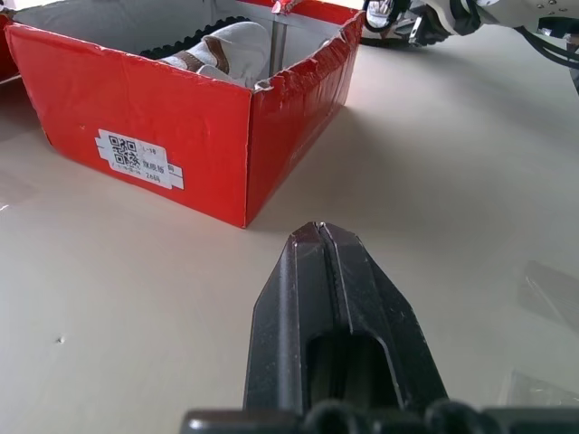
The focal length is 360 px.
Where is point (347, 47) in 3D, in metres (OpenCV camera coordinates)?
(0.039, -0.113, 0.234)

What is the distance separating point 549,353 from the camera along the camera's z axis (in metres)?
0.153

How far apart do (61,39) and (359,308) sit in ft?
0.585

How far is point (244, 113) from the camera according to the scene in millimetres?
143

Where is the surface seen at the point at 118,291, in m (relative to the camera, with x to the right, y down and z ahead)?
(-0.072, 0.031, 0.148)

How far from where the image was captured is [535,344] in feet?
0.508

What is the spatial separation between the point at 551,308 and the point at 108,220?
0.735 feet

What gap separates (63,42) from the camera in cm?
15.8

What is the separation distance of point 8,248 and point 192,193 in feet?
0.279

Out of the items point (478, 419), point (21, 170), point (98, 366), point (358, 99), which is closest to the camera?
point (478, 419)

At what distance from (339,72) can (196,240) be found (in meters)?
0.144

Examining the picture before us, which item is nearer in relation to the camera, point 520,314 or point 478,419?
point 478,419

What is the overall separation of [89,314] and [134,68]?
0.104 metres

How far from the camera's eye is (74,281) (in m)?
0.149

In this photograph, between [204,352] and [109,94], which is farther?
[109,94]

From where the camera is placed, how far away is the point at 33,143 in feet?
0.717

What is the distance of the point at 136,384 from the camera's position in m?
0.122

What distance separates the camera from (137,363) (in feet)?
0.417

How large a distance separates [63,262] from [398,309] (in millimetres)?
151

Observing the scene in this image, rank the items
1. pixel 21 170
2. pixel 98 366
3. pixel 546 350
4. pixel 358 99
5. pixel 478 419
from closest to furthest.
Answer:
1. pixel 478 419
2. pixel 98 366
3. pixel 546 350
4. pixel 21 170
5. pixel 358 99

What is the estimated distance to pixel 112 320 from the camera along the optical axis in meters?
0.139

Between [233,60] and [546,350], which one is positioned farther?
[233,60]

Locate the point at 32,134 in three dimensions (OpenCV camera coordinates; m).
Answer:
(-0.164, -0.054, 0.224)
